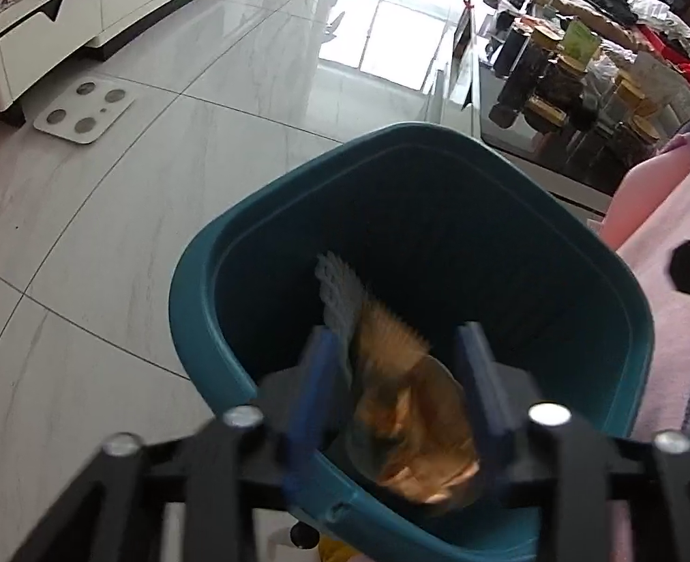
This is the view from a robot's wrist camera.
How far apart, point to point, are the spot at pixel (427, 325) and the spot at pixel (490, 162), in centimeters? Around 12 cm, point to point.
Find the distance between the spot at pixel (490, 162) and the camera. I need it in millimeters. Estimated at 228 mm.
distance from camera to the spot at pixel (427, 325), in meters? Looks like 0.29 m.
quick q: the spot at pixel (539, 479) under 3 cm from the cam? no
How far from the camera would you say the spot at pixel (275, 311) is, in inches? Looks like 9 in.
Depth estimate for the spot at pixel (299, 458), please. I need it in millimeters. The depth is 78 mm.
